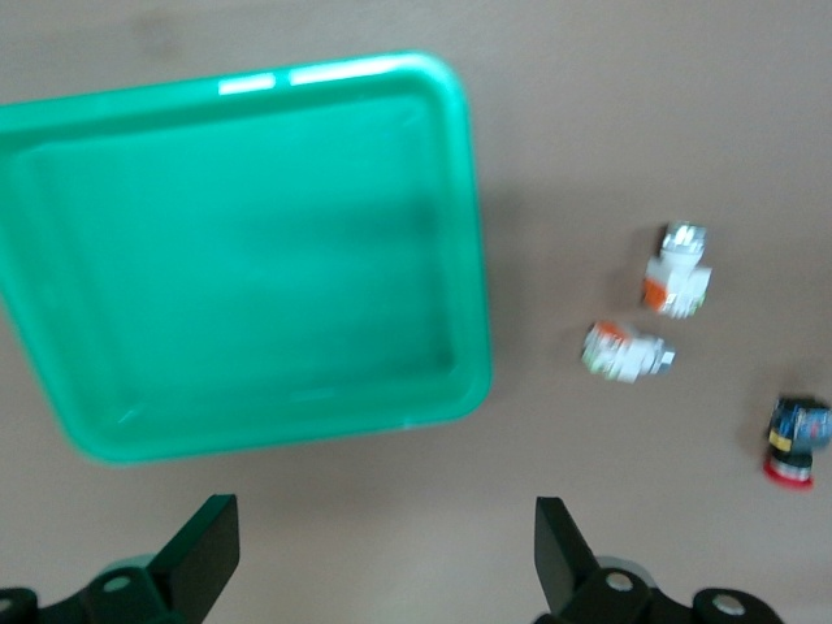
- Which way to the red-capped switch at <796, 443> from the tool tip, left or right?
- Right.
- What's the forward offset of the red-capped switch at <796, 443> from the fingertips along the tool axis?
- Around 27 cm.
